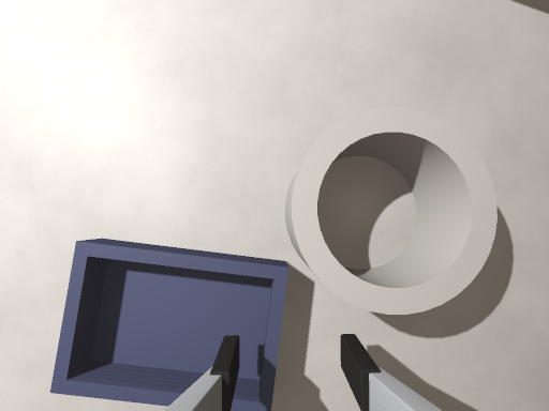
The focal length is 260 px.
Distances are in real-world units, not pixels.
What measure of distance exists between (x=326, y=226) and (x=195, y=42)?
154 millimetres

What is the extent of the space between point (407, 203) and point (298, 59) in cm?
12.4

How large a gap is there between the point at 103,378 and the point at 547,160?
1.029 ft

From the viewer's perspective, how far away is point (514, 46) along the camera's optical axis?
0.184m

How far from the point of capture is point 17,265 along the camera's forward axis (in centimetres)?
16.7

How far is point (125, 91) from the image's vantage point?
17.6 centimetres

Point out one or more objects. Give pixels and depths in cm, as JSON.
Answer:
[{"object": "tray", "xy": [167, 322], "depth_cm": 16.5}]

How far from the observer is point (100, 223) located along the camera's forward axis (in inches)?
6.70

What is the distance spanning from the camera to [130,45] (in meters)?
0.177

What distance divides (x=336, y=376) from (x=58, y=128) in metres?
0.243

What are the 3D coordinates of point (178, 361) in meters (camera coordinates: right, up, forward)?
(-0.060, -0.098, 0.163)

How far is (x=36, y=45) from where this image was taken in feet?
0.577

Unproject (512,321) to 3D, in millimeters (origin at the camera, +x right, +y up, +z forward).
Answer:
(157, -77, 173)

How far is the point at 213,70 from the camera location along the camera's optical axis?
0.178 m

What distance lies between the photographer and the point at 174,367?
0.535 ft
